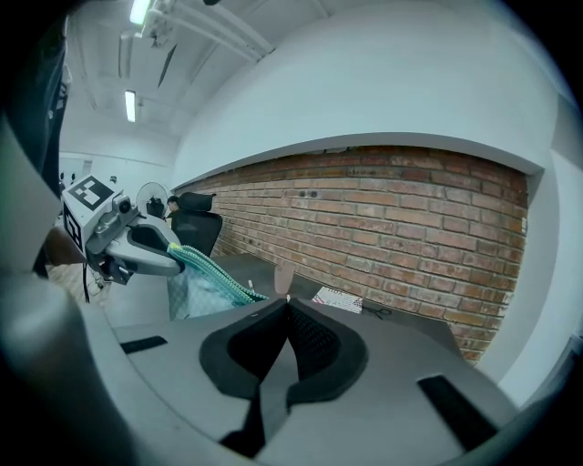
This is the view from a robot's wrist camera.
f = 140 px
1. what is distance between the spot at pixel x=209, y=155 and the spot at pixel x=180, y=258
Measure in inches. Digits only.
65.7
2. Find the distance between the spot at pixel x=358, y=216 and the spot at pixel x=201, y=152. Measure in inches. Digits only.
79.0
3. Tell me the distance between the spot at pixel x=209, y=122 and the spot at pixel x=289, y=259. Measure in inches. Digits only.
84.2
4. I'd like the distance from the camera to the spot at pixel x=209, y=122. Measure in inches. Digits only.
57.0
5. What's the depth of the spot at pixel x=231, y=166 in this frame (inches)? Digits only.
41.7
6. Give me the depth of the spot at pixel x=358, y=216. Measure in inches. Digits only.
22.5
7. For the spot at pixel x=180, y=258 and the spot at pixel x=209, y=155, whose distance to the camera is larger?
spot at pixel x=209, y=155
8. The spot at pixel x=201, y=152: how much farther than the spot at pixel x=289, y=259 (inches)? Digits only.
27.3
